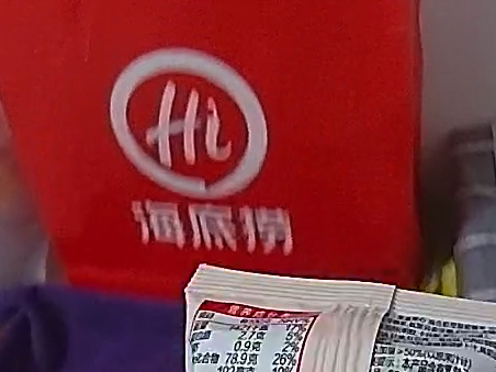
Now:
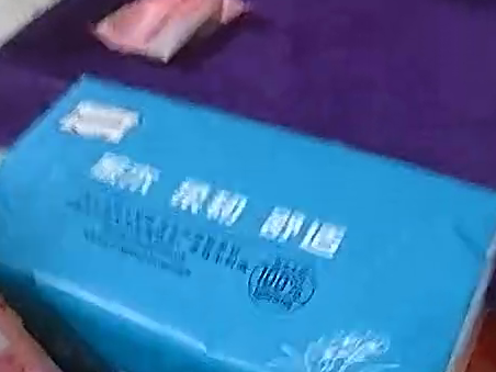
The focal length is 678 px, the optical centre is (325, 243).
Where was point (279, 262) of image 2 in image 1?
out of view
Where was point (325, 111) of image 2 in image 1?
out of view
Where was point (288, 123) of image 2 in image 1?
out of view
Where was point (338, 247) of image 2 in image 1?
out of view
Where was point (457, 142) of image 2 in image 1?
out of view
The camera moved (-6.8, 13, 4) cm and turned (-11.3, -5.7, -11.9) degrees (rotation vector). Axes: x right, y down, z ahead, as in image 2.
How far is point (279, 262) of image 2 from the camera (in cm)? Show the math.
Same point in image 1: out of view, so can't triangulate
Depth: about 17.2 cm
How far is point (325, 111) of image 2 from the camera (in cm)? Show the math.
Same point in image 1: out of view, so can't triangulate
Depth: about 30.2 cm
